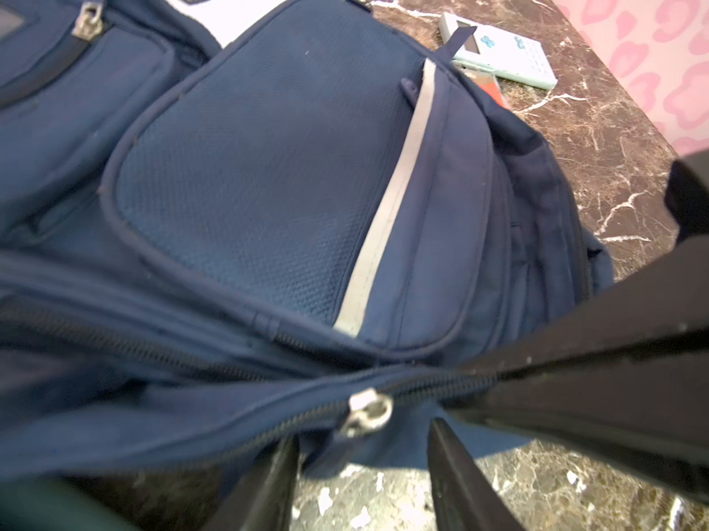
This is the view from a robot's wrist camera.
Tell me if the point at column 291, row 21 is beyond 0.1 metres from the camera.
yes
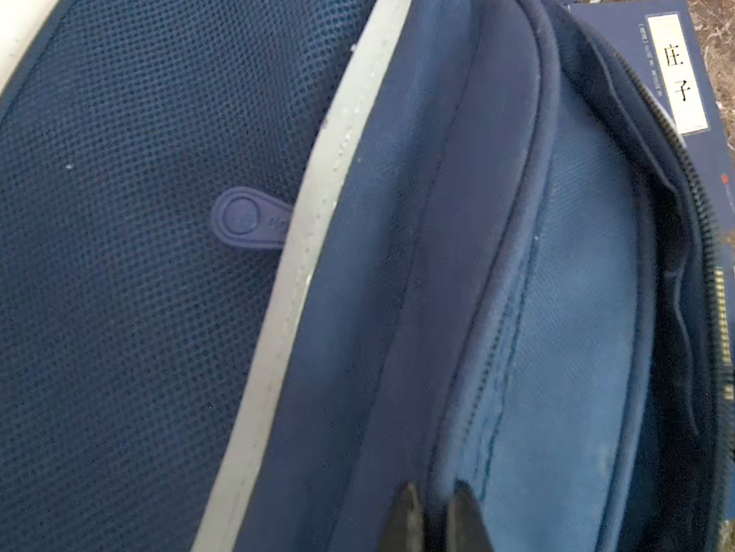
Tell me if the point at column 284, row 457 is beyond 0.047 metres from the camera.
yes
